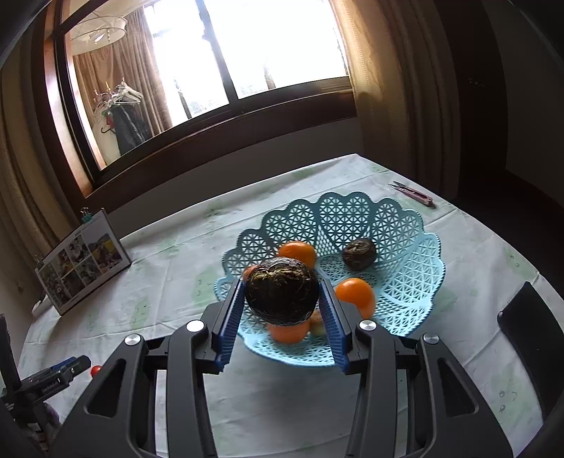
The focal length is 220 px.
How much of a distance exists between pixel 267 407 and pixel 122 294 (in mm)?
339

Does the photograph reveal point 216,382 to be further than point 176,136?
No

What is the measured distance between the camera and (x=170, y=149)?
26.01 inches

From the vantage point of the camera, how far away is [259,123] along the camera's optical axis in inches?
27.06

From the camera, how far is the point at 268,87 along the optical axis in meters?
0.721

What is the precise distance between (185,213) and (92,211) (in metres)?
0.619

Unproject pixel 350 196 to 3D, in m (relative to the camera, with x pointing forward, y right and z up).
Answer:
(0.262, 0.090, 0.045)

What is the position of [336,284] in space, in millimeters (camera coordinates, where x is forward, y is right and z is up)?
(220, 61, -57)

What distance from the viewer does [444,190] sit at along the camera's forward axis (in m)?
0.808

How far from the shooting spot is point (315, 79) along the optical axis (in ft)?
2.427

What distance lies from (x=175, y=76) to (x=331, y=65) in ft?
5.434

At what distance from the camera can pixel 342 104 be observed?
0.699 metres

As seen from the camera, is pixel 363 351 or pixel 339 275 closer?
pixel 363 351

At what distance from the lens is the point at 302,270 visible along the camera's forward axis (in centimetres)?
11.5

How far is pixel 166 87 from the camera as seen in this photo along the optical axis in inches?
62.11

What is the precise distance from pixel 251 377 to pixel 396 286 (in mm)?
163

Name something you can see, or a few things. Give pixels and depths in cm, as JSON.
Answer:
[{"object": "dark round fruit", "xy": [282, 291], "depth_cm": 10.5}, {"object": "blue basket", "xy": [405, 254], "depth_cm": 19.7}]

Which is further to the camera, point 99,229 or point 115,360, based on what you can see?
point 99,229
